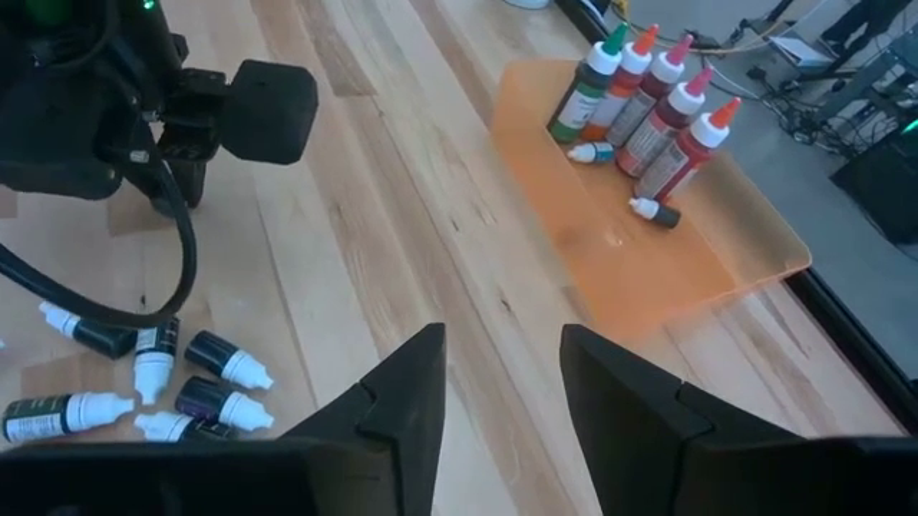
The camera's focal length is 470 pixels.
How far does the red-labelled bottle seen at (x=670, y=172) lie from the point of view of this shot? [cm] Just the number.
41.6
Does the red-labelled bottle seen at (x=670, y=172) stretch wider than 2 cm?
Yes
